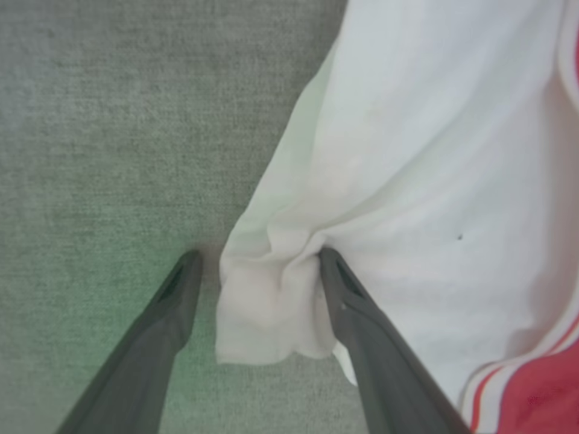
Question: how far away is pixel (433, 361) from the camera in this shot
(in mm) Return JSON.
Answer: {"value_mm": 115}

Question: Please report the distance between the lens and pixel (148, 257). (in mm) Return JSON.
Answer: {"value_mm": 101}

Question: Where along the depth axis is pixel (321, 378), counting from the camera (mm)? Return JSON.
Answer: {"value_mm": 126}

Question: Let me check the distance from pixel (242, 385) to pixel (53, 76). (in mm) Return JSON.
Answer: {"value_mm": 134}

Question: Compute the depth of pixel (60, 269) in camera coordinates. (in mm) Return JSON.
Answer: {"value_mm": 98}

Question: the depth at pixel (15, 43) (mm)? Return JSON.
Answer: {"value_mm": 81}

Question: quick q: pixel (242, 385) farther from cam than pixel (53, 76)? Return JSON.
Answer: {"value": true}

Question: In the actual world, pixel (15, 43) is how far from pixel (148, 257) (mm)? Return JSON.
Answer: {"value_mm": 81}

